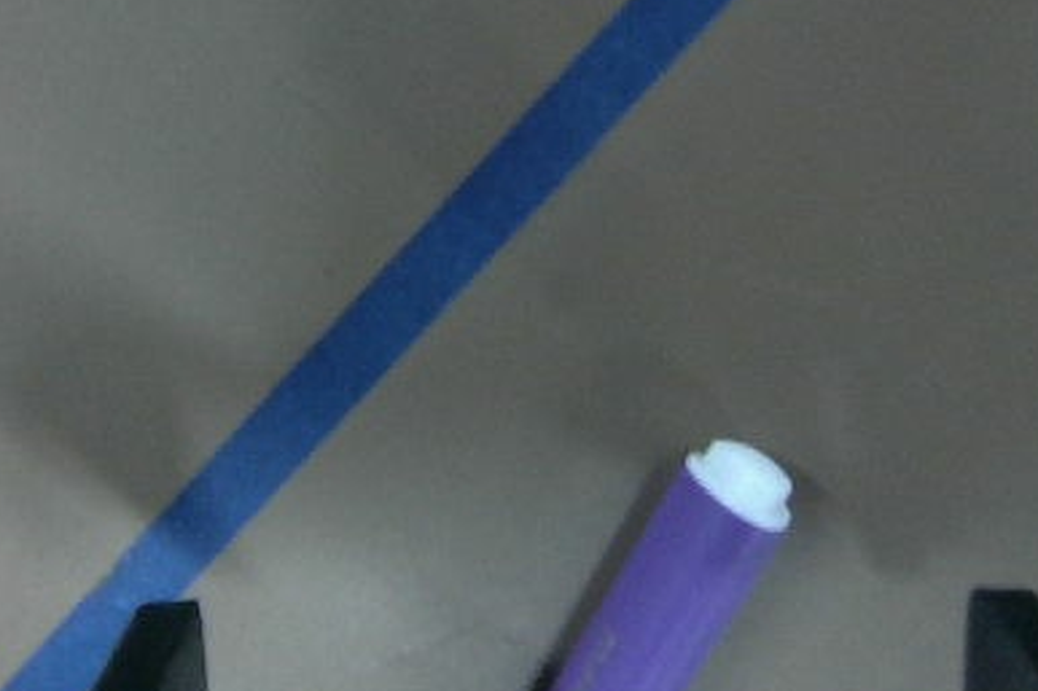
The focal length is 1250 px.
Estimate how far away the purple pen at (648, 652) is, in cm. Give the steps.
Real size ~ 1.6 cm
Endpoints: (592, 618), (693, 680)
Apparent size = sqrt((693 - 592)**2 + (680 - 618)**2) = 119 px
Distance = focal length * real size / apparent size = 1250 * 1.6 / 119 = 16.8 cm
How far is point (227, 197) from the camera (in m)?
0.170
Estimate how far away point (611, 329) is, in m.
0.171
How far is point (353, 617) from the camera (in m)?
0.178
